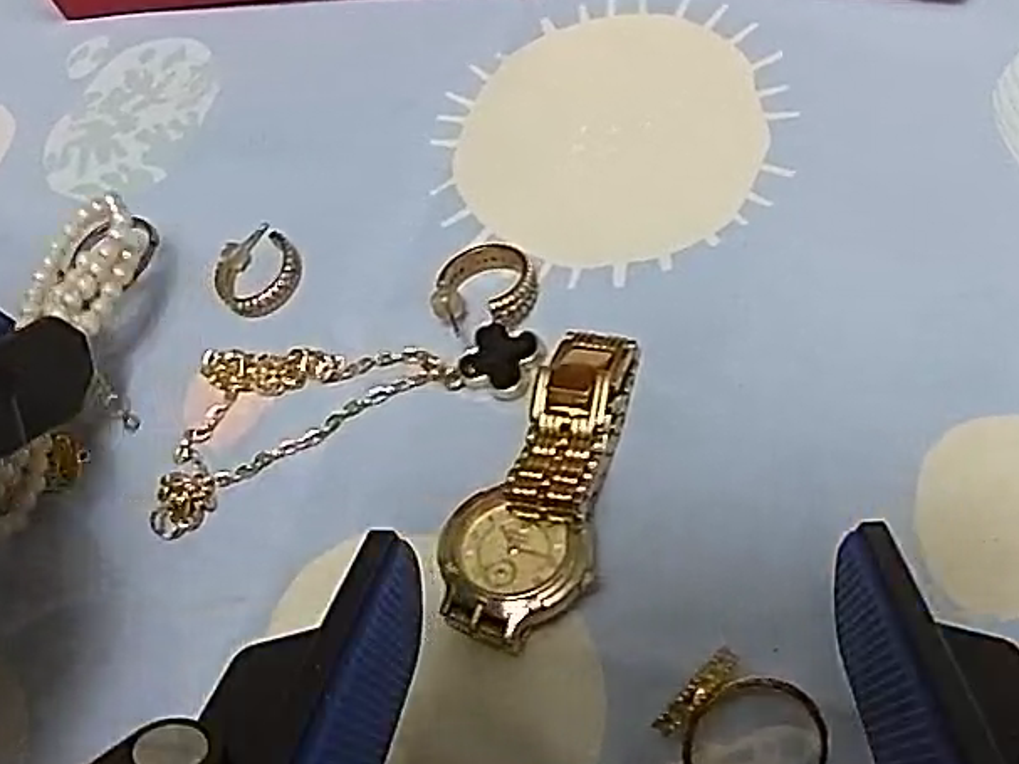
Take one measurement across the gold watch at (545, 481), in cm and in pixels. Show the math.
True size ≈ 5.1 cm
Endpoints: (486, 641), (601, 334)
Size in pixels = √((601 - 486)² + (641 - 334)²) = 328 px
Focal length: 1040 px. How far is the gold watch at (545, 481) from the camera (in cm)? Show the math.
Distance from the camera = focal length × true size / size in pixels = 1040 × 5.1 / 328 = 16.2 cm
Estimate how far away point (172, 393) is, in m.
0.180
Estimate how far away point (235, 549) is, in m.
0.160
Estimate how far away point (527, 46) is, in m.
0.211
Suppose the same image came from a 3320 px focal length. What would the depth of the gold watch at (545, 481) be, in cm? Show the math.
Distance from the camera = focal length × true size / size in pixels = 3320 × 5.1 / 328 = 51.6 cm
